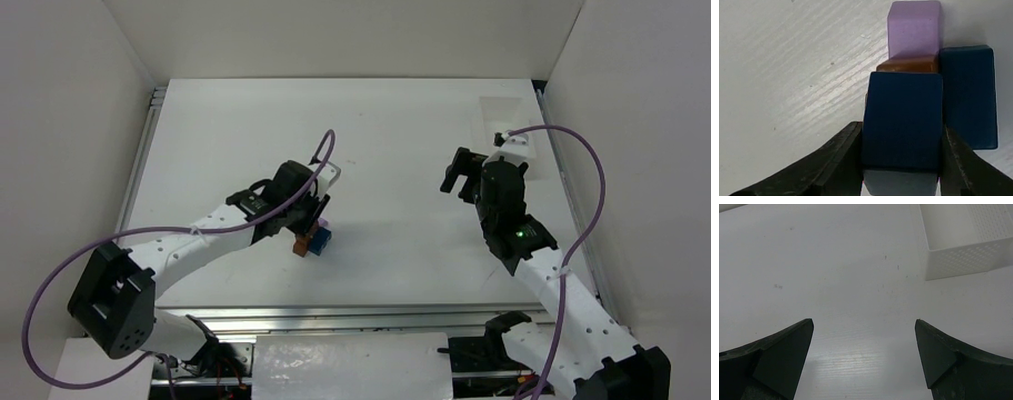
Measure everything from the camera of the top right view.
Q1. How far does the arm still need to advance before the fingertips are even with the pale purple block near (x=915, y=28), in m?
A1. 0.075 m

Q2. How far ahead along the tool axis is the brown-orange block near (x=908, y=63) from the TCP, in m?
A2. 0.044 m

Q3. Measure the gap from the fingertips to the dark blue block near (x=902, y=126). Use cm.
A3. 1.9 cm

